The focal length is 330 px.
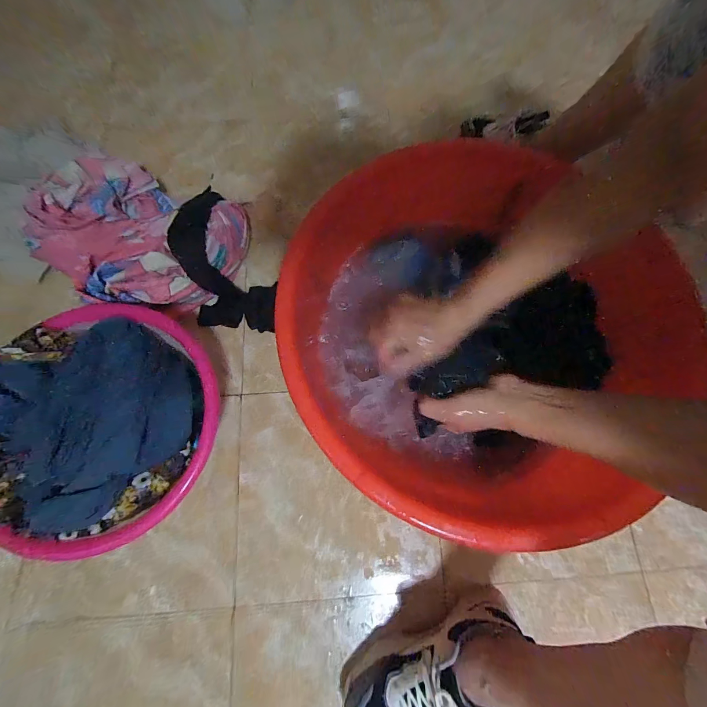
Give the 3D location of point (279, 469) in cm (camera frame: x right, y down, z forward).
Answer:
(-11.5, 17.9, 50.4)

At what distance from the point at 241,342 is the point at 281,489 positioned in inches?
9.84

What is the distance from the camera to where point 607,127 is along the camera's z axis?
39.4 cm

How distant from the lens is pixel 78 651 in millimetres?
424

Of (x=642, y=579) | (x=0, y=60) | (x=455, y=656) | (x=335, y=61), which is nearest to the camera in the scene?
(x=455, y=656)

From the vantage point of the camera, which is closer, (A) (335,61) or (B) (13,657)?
(B) (13,657)

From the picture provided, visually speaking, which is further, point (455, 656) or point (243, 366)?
point (243, 366)

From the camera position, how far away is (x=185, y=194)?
2.187ft

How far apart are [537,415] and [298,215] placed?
1.675 ft

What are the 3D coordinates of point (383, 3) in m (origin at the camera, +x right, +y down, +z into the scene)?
(0.081, -0.934, 0.869)

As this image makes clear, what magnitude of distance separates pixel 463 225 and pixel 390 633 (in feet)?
1.991

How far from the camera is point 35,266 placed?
0.579m

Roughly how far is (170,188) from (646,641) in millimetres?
916

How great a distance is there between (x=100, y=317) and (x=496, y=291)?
515 millimetres

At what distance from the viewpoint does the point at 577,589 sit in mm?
478

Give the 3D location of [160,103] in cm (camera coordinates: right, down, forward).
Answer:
(-42.3, -54.9, 71.5)

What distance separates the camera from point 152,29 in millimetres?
725

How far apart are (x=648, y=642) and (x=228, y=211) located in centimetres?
68.5

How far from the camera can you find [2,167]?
2.248 feet

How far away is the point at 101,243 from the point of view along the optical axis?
55.3 centimetres

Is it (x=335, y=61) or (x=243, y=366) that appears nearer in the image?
(x=243, y=366)

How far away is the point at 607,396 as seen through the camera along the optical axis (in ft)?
1.027

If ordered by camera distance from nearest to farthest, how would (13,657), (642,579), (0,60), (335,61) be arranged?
1. (13,657)
2. (642,579)
3. (0,60)
4. (335,61)
